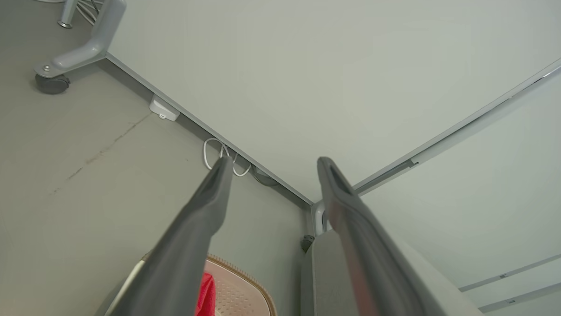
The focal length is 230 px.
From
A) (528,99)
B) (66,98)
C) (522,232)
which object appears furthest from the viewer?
(522,232)

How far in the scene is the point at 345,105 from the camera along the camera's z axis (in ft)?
2.31

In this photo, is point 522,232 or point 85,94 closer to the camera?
point 85,94

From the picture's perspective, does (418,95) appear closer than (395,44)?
No

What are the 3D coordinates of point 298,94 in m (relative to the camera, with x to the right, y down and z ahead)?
(0.057, -0.198, 0.688)

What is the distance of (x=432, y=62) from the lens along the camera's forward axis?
0.61 m

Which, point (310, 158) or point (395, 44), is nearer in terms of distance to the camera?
point (395, 44)

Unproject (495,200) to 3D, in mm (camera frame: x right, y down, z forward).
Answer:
(892, 180, 902)

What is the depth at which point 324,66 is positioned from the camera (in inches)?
24.90

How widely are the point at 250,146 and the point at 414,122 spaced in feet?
1.85

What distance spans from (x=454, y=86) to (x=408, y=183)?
1.295ft

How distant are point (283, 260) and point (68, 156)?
663 mm

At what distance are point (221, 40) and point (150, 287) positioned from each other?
2.187 feet

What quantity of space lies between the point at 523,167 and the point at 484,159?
0.17 m

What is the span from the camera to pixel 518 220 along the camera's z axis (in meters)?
0.96

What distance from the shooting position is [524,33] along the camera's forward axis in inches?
21.29

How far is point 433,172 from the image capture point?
2.757 feet

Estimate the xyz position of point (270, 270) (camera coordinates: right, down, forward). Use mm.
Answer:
(-31, 350, 722)

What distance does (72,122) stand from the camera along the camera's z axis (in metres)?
0.54

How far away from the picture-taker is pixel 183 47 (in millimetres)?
622

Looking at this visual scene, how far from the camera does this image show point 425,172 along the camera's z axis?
84.6 cm

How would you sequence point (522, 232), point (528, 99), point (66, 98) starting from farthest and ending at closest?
point (522, 232)
point (528, 99)
point (66, 98)

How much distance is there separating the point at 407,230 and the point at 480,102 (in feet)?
2.12
